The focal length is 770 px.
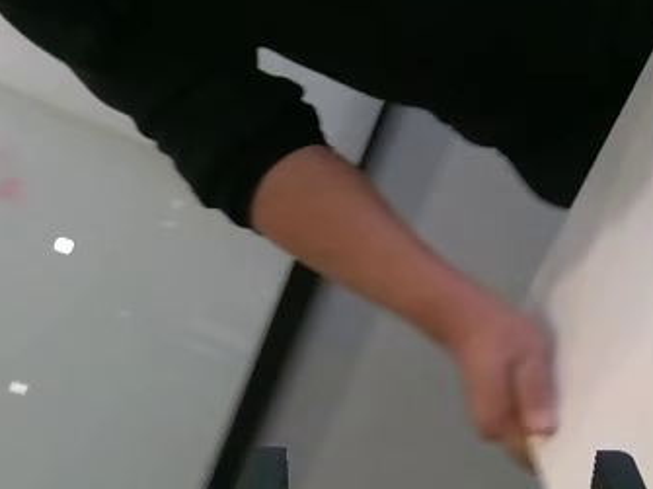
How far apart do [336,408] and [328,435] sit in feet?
0.184

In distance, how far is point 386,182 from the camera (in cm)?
133.4

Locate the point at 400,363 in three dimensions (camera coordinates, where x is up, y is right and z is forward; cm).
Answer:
(-21.5, 13.5, 136.9)

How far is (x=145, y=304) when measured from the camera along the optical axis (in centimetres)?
140.0

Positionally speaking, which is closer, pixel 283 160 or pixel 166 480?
pixel 283 160

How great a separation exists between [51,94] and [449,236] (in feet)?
2.367

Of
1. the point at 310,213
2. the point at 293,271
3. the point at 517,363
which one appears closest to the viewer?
the point at 517,363

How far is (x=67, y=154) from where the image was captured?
136.7cm

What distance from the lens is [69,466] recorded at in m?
1.469

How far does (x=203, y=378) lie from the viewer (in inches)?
55.55

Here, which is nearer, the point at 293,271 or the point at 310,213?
the point at 310,213

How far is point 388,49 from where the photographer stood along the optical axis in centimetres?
59.8

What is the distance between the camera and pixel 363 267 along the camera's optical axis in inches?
21.16

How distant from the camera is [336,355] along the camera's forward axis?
54.10 inches

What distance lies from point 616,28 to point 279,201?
0.941 ft

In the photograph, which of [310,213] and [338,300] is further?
[338,300]

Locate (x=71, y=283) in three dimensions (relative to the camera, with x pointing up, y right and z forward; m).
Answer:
(-0.071, -0.453, 1.408)

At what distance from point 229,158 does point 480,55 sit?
208 mm

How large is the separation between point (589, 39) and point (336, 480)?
41.41 inches

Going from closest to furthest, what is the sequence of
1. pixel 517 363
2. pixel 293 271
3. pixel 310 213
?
pixel 517 363 < pixel 310 213 < pixel 293 271

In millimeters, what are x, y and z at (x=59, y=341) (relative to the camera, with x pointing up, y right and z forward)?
(-179, -482, 1428)

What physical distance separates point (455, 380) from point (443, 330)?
91.3 centimetres

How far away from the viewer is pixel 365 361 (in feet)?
4.503
